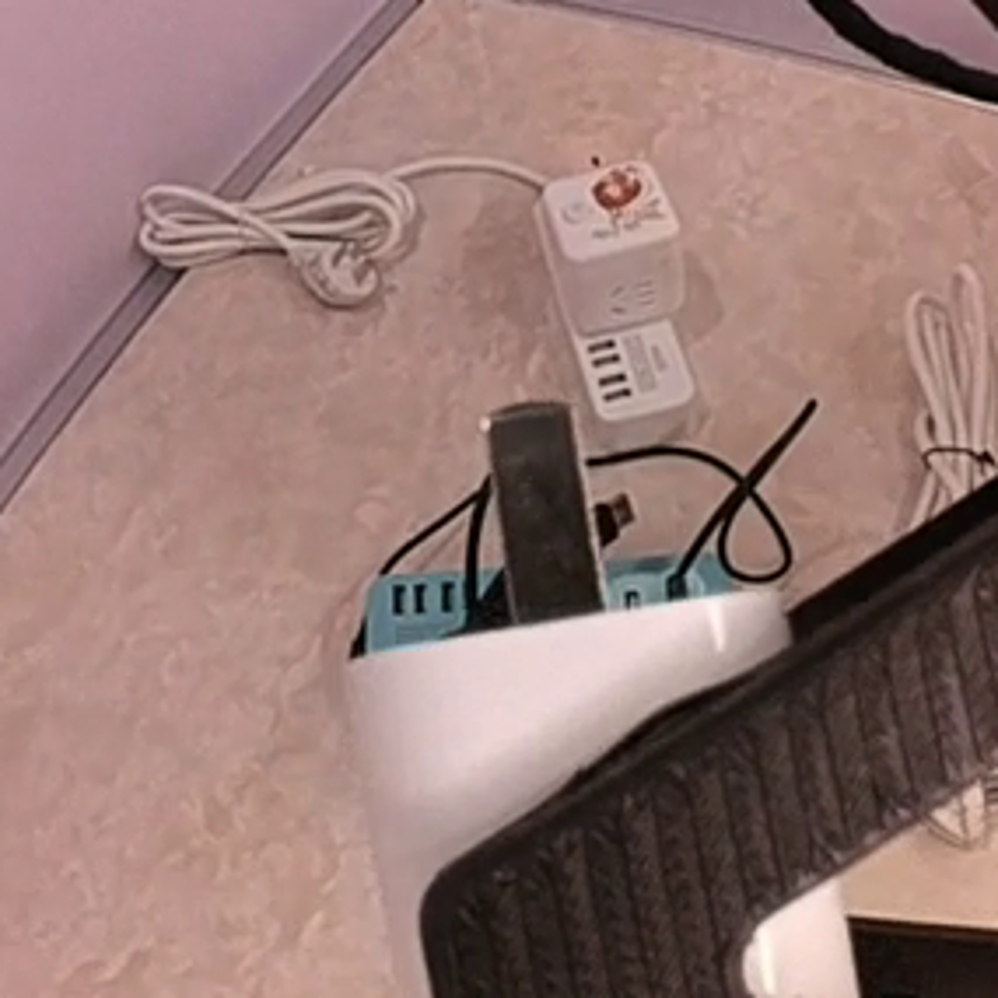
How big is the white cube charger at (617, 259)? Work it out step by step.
Real size ≈ 7.6 cm
Opposite edges: (595, 173), (634, 326)
Apparent size = √((634 - 595)² + (326 - 173)²) = 158 px
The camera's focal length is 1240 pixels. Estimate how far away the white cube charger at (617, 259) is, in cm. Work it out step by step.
Distance = focal length · real size / apparent size = 1240 · 7.6 / 158 = 59.6 cm
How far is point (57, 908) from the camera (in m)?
0.488
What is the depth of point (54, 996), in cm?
46.5
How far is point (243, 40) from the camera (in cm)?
73.9
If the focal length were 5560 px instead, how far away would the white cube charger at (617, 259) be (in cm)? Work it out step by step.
Distance = focal length · real size / apparent size = 5560 · 7.6 / 158 = 267.4 cm
